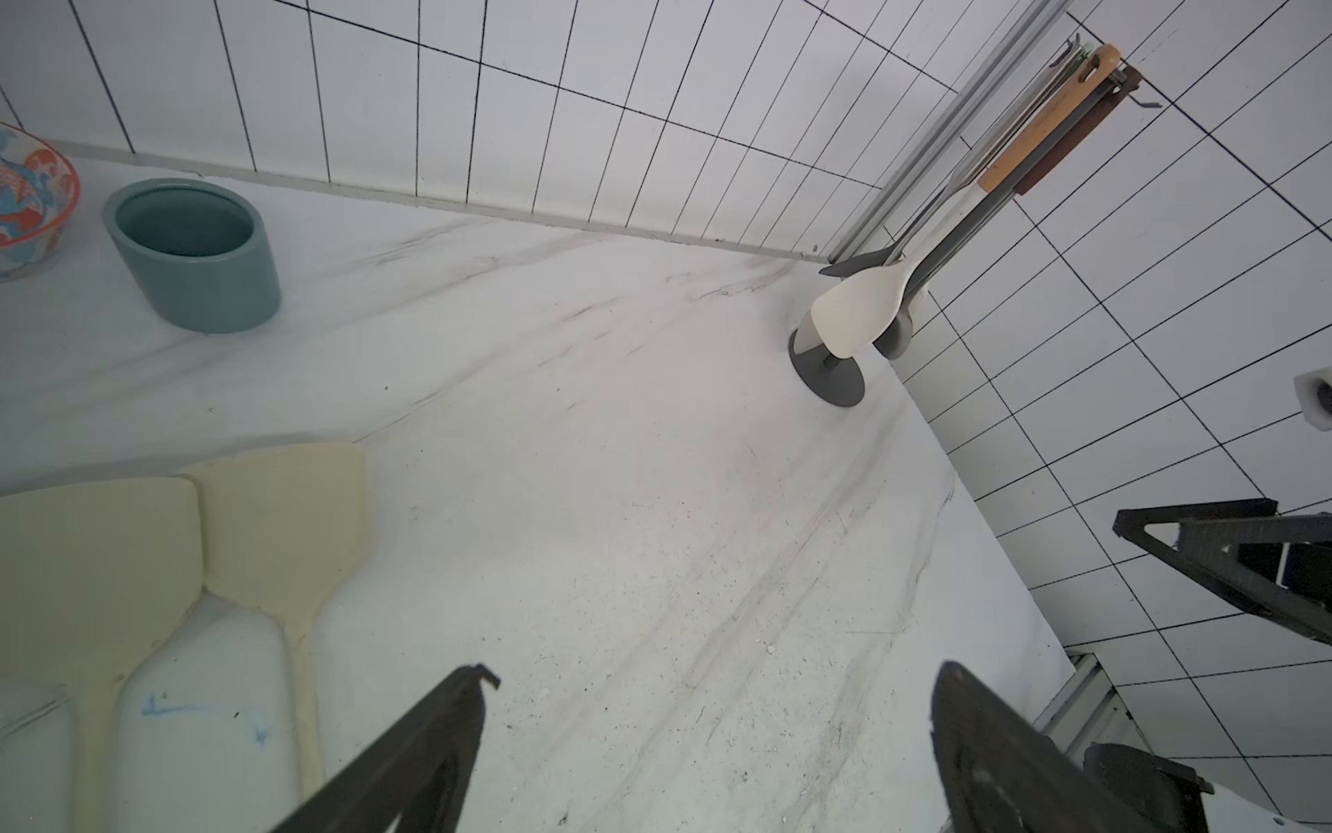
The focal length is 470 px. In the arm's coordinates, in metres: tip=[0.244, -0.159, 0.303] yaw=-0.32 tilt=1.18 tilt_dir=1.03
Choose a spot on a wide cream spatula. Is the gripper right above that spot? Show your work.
Wide cream spatula: pixel (279, 498)
Spot straight below the gripper: (479, 762)
Offset right in the image ≈ -0.155 m
Offset up in the image ≈ 0.122 m
Image right, in the arm's axes = (cos(yaw), sin(yaw)) = (cos(-0.32), sin(-0.32)) = (0.949, -0.315)
Image up, in the arm's axes = (-sin(yaw), cos(yaw)) = (0.315, 0.949)
Move = offset right × image right + offset up × image up = -0.155 × (0.949, -0.315) + 0.122 × (0.315, 0.949) = (-0.109, 0.165) m
New position = tip + move = (0.244, -0.159) + (-0.109, 0.165) = (0.135, 0.006) m
Distance to move = √((-0.109)² + 0.165²) = 0.198 m
Lined up (within 0.02 m)? 0.198 ≥ 0.02, so no
